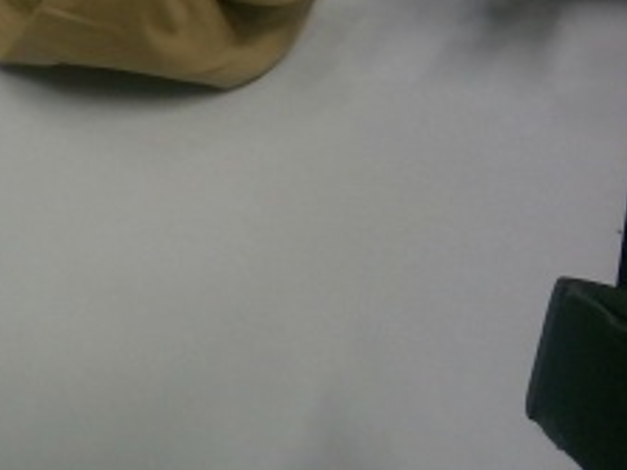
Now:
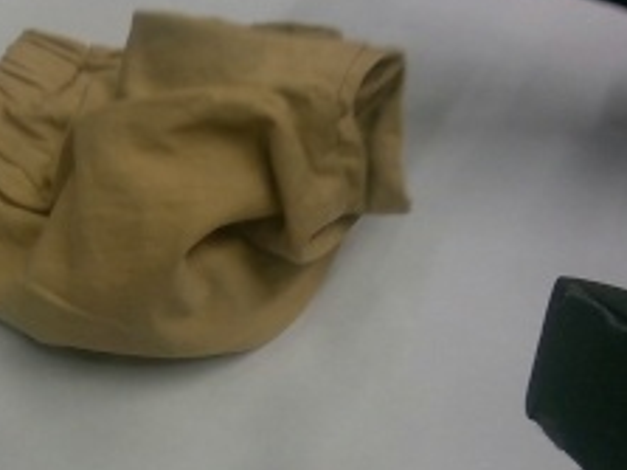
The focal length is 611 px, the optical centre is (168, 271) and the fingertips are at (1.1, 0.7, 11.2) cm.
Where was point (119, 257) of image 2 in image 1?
out of view
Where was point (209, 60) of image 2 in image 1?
out of view
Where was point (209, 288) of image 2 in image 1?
[187, 11]
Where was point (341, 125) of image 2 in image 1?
out of view
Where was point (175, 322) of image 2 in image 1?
[163, 35]
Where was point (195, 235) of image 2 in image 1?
out of view
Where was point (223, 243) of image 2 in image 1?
out of view
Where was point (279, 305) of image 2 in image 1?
[251, 53]
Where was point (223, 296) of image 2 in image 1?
[200, 23]
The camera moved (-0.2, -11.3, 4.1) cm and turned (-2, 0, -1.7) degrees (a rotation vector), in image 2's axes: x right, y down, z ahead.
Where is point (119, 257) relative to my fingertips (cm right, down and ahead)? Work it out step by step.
In image 1: out of view, so can't triangulate
Depth ≈ 17.3 cm
Right of the camera = (x - centre x) · depth / focal length = (119 - 168) · 17.3 / 611 = -1.4 cm
Down from the camera = (y - centre y) · depth / focal length = (257 - 271) · 17.3 / 611 = -0.4 cm
Offset = (right, down, depth) - fingertips = (-1.4, -0.4, 17.3) - (1.1, 0.7, 11.2) = (-2.5, -1.1, 6.1) cm
Between the fingers? no
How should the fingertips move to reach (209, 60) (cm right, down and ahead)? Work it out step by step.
In image 1: out of view, so can't triangulate
Depth ≈ 17.8 cm
Right of the camera = (x - centre x) · depth / focal length = (209 - 168) · 17.8 / 611 = 1.2 cm
Down from the camera = (y - centre y) · depth / focal length = (60 - 271) · 17.8 / 611 = -6.1 cm
Offset = (right, down, depth) - fingertips = (1.2, -6.1, 17.8) - (1.1, 0.7, 11.2) = (0.1, -6.8, 6.6) cm
Between the fingers? no
